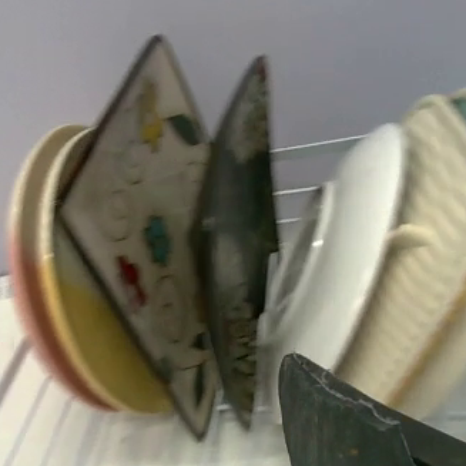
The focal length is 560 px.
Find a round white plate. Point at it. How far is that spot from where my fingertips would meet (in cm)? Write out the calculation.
Where the fingertips would meet: at (127, 367), depth ≈ 14.9 cm
Round white plate: at (319, 297), depth ≈ 29.1 cm
Ahead = object depth − fingertip depth = 29.1 − 14.9 = 14.2 cm
Right of the fingertips ≈ 9.4 cm
Down from the fingertips ≈ -2.1 cm
Straight-line distance = √(ahead² + right² + down²) = √(14.2² + 9.4² + (-2.1)²) = 17.2 cm
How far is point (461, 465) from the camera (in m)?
0.077
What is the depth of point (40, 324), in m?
0.326
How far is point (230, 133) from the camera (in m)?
0.306
